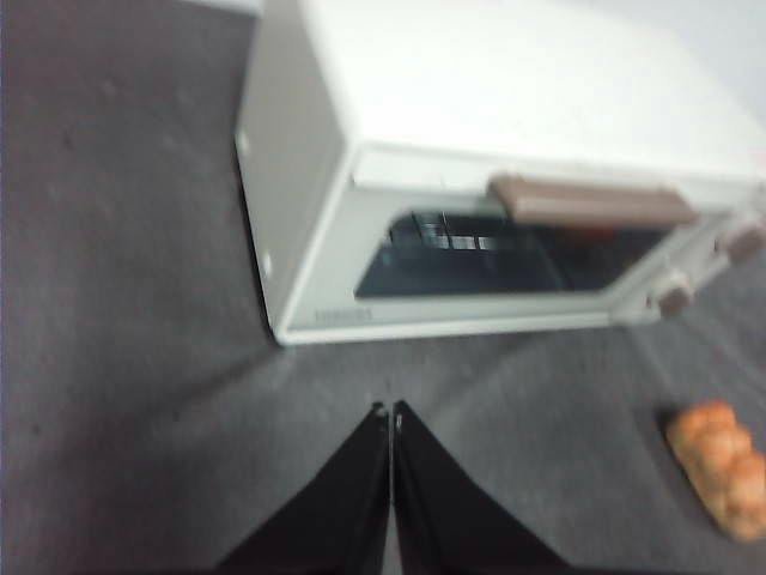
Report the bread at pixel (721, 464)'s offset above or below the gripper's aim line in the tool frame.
20.1cm down
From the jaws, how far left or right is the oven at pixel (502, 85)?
5.9cm to the right
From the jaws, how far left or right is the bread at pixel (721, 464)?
25.0cm to the right
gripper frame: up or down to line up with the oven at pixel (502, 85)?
up
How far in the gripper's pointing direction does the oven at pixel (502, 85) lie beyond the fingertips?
21.4cm
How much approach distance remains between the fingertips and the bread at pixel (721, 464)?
23.8cm
